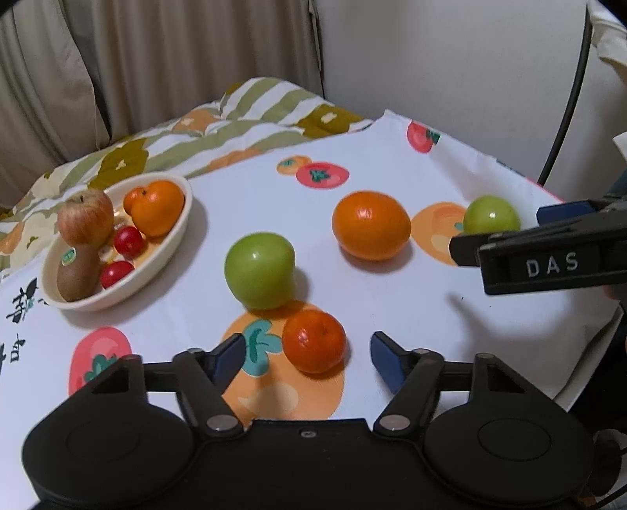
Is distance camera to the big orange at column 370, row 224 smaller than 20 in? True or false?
true
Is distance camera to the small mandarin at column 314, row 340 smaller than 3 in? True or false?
false
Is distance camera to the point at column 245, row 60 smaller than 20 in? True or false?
false
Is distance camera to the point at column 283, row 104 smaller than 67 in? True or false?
true
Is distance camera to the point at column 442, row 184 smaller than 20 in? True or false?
true
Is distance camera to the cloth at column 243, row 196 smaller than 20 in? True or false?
true
